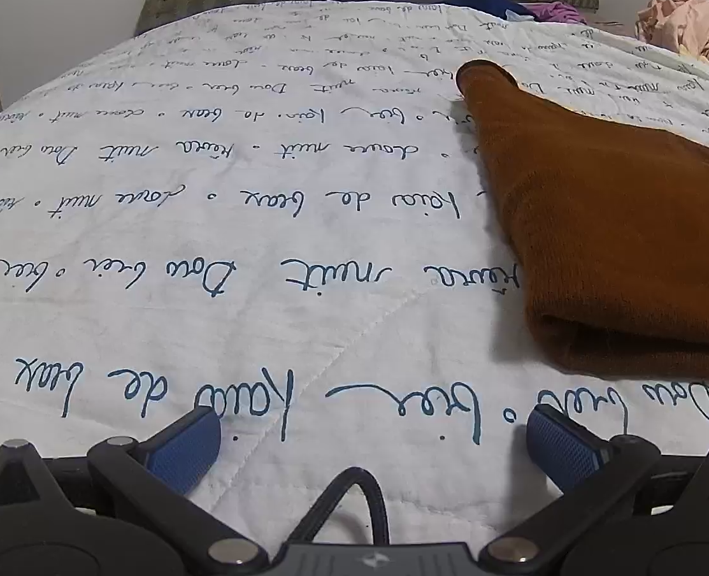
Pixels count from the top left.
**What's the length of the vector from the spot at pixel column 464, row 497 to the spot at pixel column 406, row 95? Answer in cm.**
35.4

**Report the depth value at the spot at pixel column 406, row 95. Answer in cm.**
39.6

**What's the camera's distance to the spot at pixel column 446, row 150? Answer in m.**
0.309

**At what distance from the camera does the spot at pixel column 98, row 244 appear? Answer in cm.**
22.1

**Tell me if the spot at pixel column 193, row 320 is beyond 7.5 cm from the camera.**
yes

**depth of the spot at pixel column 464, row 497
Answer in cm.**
12.8

